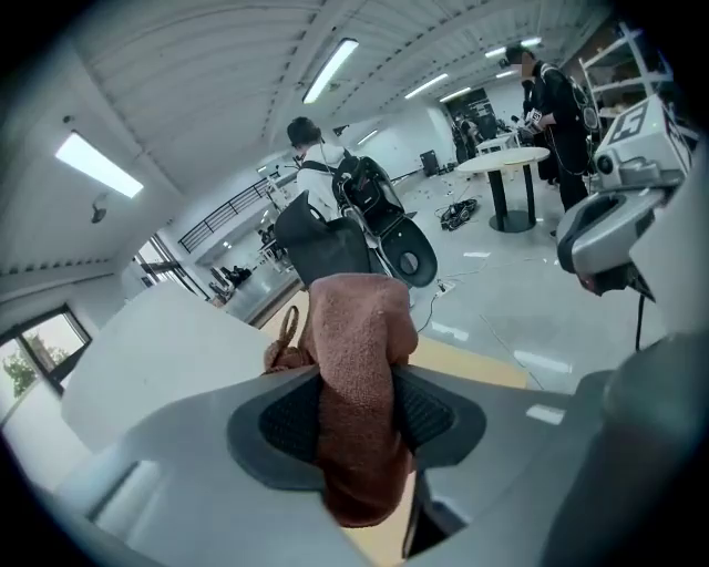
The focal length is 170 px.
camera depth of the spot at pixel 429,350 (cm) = 31.9
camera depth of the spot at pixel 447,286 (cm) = 139.5
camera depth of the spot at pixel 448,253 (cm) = 171.9
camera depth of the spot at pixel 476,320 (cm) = 101.4
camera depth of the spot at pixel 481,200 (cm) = 211.9
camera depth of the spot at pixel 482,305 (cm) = 106.7
